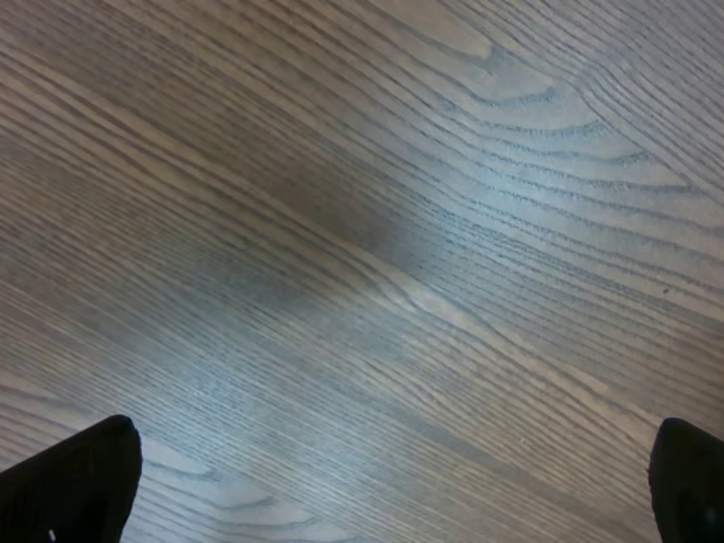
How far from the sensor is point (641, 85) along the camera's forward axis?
24.3 cm

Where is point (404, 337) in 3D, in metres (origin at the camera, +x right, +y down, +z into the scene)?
(0.025, 0.037, 0.276)

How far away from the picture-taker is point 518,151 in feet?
0.824

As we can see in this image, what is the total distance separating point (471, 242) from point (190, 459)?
20.7 cm

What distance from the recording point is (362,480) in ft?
0.982

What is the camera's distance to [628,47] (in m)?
0.239

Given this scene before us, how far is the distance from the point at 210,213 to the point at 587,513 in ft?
0.973

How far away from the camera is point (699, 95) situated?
244 mm

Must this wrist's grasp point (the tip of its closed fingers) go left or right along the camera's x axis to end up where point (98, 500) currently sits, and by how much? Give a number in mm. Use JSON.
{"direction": "left", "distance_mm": 48}

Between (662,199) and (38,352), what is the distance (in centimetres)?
35.3

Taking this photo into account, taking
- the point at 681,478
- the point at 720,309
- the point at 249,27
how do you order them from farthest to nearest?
1. the point at 720,309
2. the point at 249,27
3. the point at 681,478

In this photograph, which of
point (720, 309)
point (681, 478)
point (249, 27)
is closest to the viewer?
point (681, 478)

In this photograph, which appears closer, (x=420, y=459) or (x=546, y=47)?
(x=546, y=47)

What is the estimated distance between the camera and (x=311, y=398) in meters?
0.285

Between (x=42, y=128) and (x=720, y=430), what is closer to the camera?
(x=42, y=128)

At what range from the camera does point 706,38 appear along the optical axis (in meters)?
0.238

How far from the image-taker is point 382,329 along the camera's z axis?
0.275m

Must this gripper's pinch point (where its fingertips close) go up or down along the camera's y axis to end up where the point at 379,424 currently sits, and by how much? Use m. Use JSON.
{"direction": "down", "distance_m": 0.057}

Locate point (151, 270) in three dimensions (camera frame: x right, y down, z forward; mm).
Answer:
(-111, 0, 266)

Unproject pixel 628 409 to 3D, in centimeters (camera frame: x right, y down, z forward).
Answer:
(16.3, 8.4, 28.9)

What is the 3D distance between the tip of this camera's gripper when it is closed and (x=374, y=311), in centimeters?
17.8

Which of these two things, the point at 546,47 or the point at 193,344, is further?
the point at 193,344

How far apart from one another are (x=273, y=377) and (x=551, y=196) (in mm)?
183

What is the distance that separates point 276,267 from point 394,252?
6.4 centimetres

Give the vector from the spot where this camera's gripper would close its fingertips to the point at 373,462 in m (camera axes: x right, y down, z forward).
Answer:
(0.003, 0.082, 0.201)

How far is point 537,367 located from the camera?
28.1cm

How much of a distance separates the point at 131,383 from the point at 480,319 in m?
0.200
